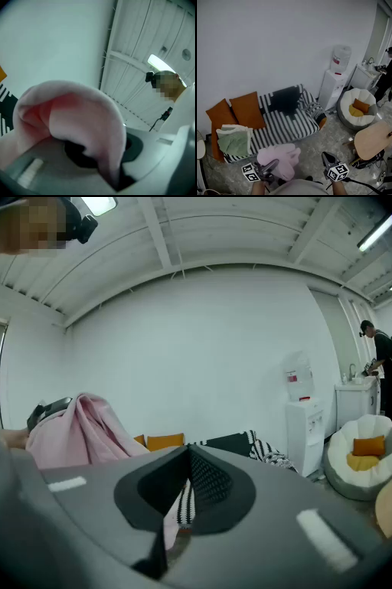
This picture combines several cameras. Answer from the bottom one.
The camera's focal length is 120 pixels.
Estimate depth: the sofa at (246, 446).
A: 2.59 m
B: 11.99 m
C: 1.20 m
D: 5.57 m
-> C
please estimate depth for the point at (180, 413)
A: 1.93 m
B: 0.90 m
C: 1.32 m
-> C
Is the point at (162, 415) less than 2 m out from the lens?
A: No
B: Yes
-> B
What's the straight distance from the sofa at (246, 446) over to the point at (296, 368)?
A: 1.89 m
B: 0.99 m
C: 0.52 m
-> B
